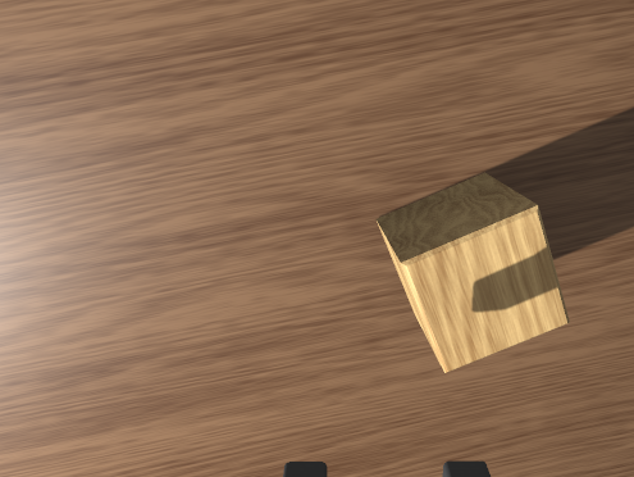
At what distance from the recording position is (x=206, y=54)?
156mm

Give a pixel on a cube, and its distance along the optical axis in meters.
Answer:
[475,269], 0.143 meters

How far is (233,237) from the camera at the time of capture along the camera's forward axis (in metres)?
0.178

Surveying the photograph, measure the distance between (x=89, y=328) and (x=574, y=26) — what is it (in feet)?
0.641

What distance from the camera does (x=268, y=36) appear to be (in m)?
0.155

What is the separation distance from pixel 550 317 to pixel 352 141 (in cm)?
8.2

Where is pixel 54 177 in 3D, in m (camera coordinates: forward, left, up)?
(0.166, 0.085, 0.020)

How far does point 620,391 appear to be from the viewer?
0.704ft

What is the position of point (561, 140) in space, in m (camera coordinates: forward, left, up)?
(0.173, -0.085, 0.034)

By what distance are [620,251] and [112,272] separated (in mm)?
188

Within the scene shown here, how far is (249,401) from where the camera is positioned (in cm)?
20.2

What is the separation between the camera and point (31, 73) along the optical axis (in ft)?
0.507

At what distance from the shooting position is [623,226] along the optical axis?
0.187 m

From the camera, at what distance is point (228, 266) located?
181 millimetres
